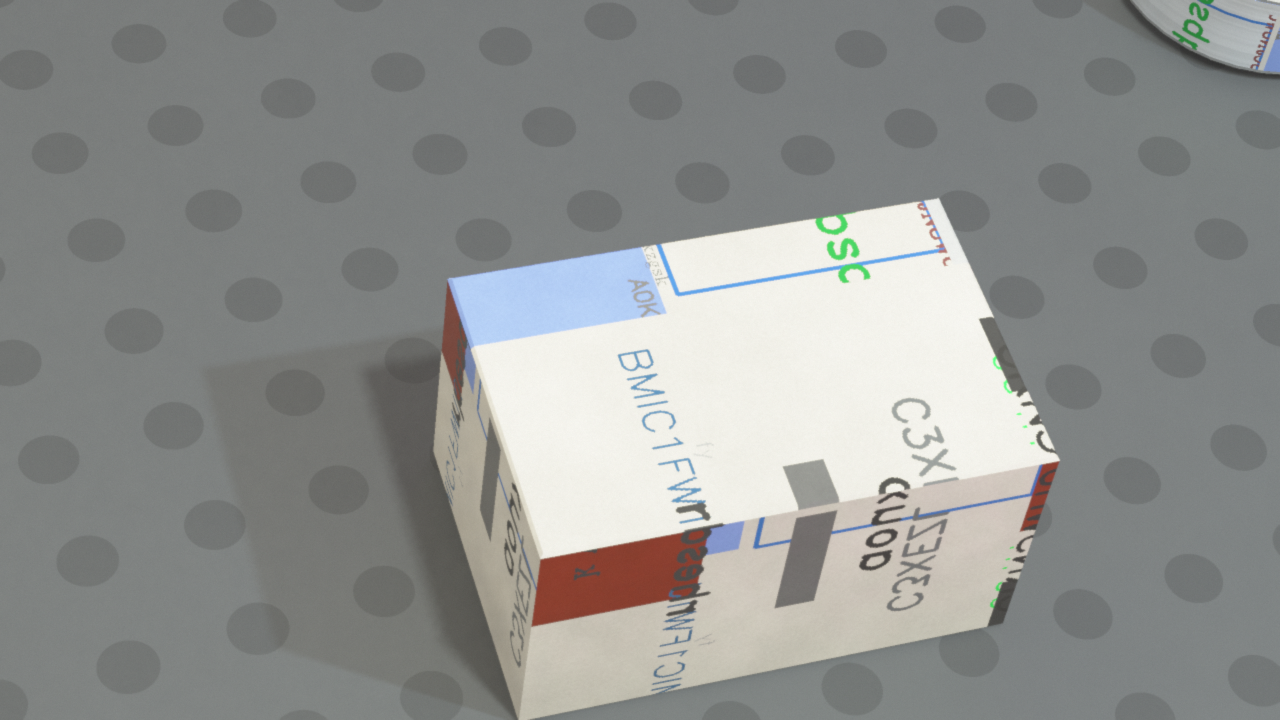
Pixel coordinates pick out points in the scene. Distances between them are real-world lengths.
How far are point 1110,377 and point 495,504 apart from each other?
184mm

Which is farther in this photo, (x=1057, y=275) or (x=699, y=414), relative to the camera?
(x=1057, y=275)

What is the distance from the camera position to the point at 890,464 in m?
0.682

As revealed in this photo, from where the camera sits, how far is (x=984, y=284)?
80.7 centimetres

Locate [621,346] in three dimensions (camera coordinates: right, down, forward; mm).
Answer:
(-4, -3, 695)

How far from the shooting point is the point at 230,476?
29.32 inches

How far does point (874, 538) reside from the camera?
0.692m

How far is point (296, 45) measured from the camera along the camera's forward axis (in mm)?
835

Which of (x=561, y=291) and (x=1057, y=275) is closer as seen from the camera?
(x=561, y=291)

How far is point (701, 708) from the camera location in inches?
28.25

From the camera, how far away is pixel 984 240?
81.6 centimetres

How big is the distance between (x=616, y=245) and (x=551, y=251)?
17 millimetres

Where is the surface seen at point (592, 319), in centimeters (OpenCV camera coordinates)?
(-1.1, -0.9, 69.9)

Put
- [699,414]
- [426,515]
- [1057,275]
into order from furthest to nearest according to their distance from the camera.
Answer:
[1057,275]
[426,515]
[699,414]

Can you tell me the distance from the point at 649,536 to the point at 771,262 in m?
0.084

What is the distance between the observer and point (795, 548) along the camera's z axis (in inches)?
26.98

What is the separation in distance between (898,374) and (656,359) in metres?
0.055

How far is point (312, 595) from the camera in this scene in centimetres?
72.6

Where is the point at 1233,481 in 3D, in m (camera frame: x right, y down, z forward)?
(0.149, 0.030, 0.775)

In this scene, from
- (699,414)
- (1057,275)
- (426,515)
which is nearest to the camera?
(699,414)

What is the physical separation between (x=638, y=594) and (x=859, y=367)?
73 mm

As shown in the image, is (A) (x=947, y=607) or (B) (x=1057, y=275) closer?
(A) (x=947, y=607)

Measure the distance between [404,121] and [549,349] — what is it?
0.149m
